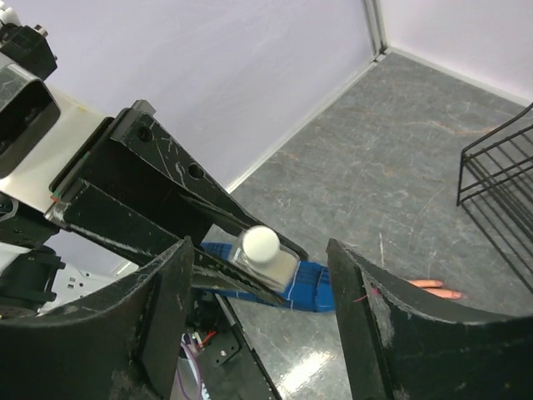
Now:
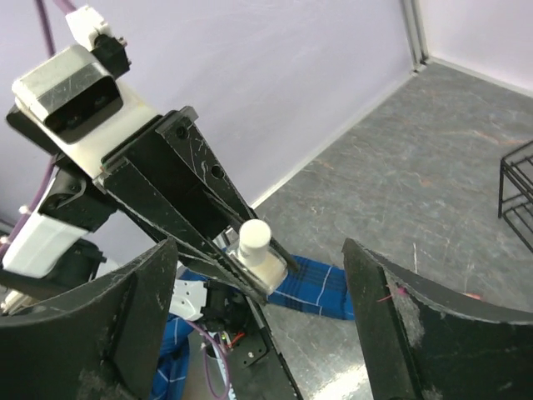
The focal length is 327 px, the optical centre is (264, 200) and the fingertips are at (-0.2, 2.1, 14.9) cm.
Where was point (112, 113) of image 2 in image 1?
[49, 127]
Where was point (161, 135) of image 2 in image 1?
[120, 142]
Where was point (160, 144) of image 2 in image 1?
[121, 154]
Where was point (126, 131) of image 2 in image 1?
[71, 145]
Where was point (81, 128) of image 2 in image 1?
[10, 154]
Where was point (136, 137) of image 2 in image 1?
[88, 151]
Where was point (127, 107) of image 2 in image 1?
[66, 116]
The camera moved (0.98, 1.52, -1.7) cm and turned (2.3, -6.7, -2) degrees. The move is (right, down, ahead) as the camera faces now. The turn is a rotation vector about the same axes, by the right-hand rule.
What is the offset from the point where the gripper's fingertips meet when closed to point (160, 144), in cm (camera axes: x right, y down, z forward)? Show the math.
Same point in image 1: (121, 154)
Lens distortion: small
Without the rotation = (121, 154) rotated by (-2.3, 6.7, 2) degrees = (166, 165)
Disparity in y = 165 - 144 = 21 px
Pixels from centre = 165 - 200 = -35 px
Depth = (focal length * move down - pixels from centre * move ahead) / disparity = (327 * 1.52 - (-35) * (-1.7)) / 21 = (497.04 - 59.5) / 21 = 437.54 / 21 = 20.8 cm
Right of the camera = (x - centre x) * depth / focal length = (160 - 264) * 20.8 / 327 = -6.6 cm
Down from the camera = (y - centre y) * depth / focal length = (144 - 200) * 20.8 / 327 = -3.6 cm
Offset = (right, down, depth) - fingertips = (-6.6, -3.6, 20.8) - (-0.2, 2.1, 14.9) = (-6.4, -5.7, 5.9) cm
Between the fingers? no
